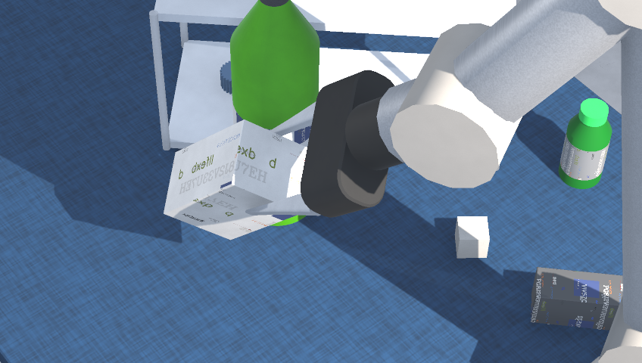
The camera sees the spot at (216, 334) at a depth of 1.49 m.
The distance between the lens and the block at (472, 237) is 1.54 m.
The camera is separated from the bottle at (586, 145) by 1.57 m.
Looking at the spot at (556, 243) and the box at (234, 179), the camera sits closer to the box at (234, 179).
